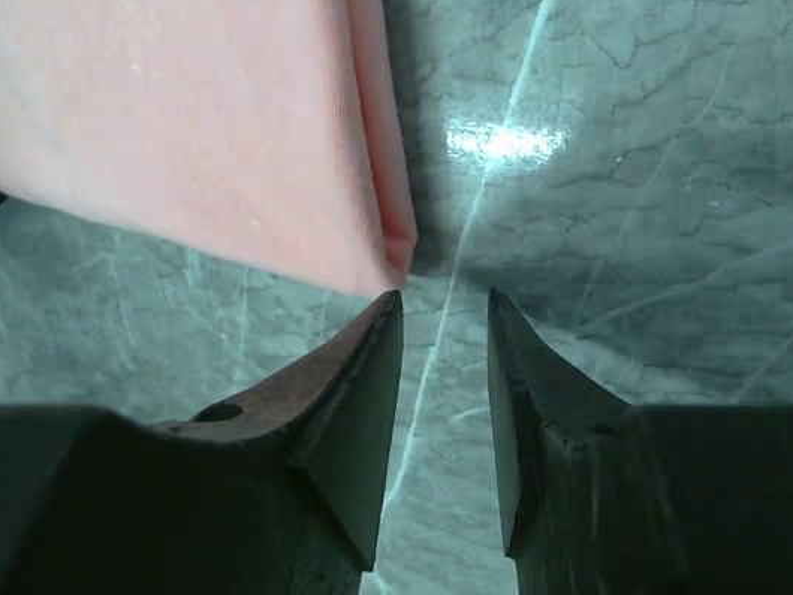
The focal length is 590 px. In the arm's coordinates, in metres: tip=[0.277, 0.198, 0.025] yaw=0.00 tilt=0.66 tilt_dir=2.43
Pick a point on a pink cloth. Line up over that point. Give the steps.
Pink cloth: at (184, 82)
Spot straight below the gripper: (468, 282)
Gap right in the picture ≈ -0.077 m
Gap up in the picture ≈ 0.049 m
Picture right, in the arm's axes = (cos(yaw), sin(yaw)) = (cos(0.00), sin(0.00)) = (1.000, 0.000)
Picture up, in the arm's axes = (-sin(yaw), cos(yaw)) = (0.000, 1.000)
Move = gap right · picture right + gap up · picture up = -0.077 · (1.000, 0.000) + 0.049 · (0.000, 1.000) = (-0.077, 0.049) m
New position = tip + move = (0.277, 0.198) + (-0.077, 0.049) = (0.200, 0.247) m
Length of the move = √((-0.077)² + 0.049²) = 0.091 m
Lined up already (within 0.02 m)? 0.091 ≥ 0.02, so no
